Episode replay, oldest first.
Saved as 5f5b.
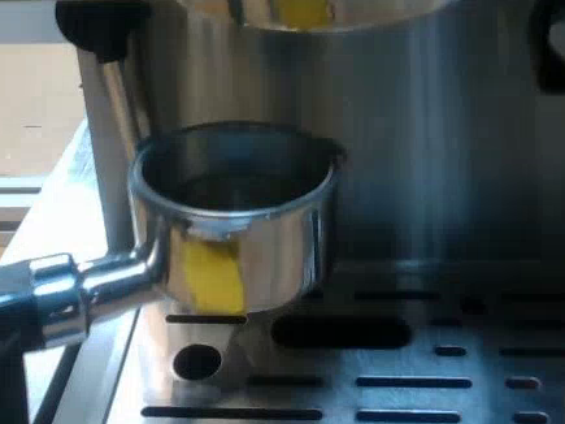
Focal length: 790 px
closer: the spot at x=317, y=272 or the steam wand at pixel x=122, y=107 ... spot at x=317, y=272
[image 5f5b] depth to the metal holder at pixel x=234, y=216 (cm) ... 20.9
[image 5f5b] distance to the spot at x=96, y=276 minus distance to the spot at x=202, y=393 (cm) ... -7.0
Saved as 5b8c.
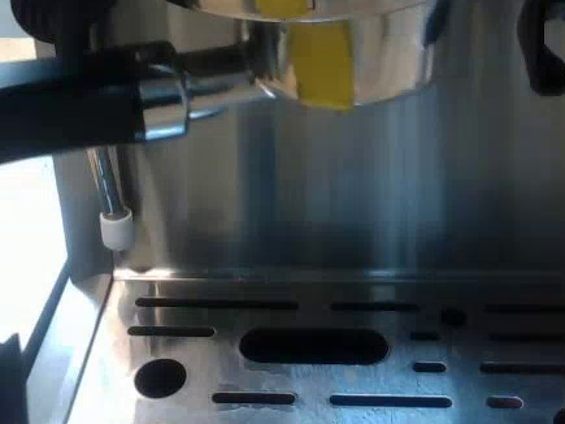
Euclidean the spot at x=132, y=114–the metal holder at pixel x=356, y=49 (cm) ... 6.0
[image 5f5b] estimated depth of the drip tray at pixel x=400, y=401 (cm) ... 29.1
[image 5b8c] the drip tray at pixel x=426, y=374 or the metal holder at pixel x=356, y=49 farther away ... drip tray
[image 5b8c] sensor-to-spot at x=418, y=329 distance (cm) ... 30.9
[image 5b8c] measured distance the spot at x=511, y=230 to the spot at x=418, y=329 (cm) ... 5.5
